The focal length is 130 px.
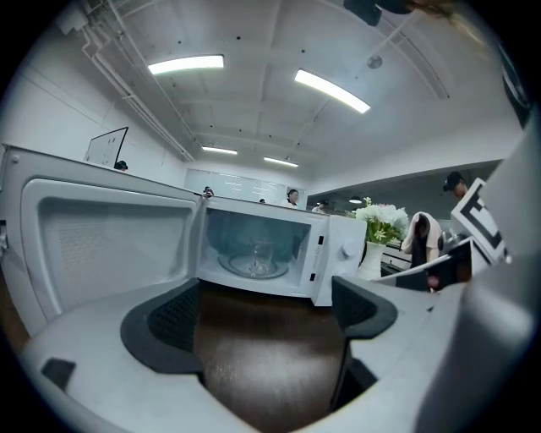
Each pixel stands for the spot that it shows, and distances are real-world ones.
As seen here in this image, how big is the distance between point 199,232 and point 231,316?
0.219m

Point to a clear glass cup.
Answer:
(259, 256)

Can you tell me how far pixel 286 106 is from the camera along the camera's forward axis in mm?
2650

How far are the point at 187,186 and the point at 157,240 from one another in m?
5.639

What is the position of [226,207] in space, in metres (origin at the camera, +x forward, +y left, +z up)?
(0.318, 0.112, 0.023)

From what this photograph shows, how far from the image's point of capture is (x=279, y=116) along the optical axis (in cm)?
307.4

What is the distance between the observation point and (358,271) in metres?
0.331

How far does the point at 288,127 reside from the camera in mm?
3482

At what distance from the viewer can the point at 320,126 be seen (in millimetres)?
3106

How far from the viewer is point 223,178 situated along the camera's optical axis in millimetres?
4897

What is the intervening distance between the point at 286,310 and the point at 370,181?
11.425 feet

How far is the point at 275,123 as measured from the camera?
339.1 centimetres

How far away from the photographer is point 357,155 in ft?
9.515

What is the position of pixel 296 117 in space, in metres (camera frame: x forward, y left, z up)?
(3.030, -0.722, 2.769)

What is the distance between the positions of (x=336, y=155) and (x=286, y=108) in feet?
7.300

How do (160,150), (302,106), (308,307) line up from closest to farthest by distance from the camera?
(308,307), (302,106), (160,150)

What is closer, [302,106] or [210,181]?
[302,106]

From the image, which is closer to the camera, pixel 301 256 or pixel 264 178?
pixel 301 256
